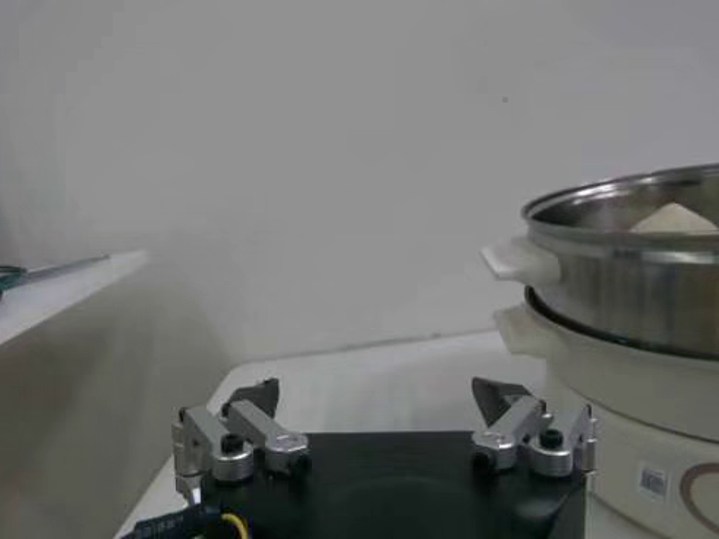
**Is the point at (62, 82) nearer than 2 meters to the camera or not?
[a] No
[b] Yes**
[b] Yes

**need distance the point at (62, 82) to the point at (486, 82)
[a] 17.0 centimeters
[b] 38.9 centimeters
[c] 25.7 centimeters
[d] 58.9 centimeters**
[d] 58.9 centimeters

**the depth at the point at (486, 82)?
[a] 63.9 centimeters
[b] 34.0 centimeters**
[a] 63.9 centimeters

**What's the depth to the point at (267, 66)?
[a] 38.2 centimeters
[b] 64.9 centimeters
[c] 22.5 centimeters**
[b] 64.9 centimeters

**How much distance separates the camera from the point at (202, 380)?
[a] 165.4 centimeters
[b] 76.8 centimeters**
[b] 76.8 centimeters

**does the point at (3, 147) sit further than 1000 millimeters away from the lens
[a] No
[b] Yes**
[a] No

